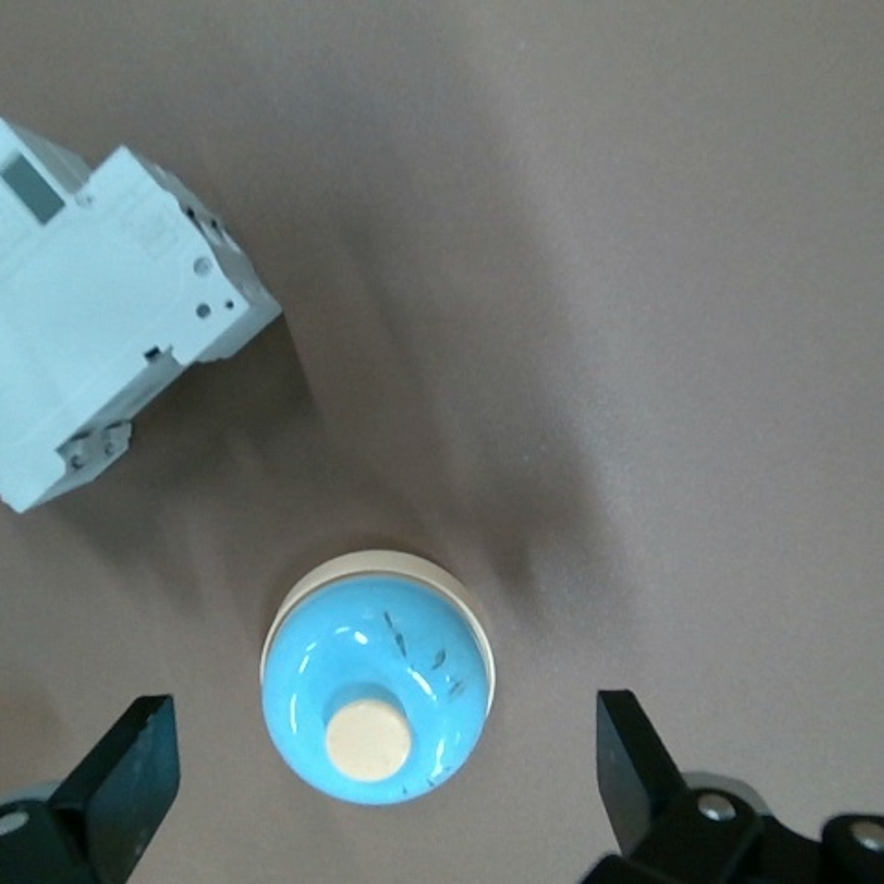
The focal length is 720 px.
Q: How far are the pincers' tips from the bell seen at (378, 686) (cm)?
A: 0.5 cm
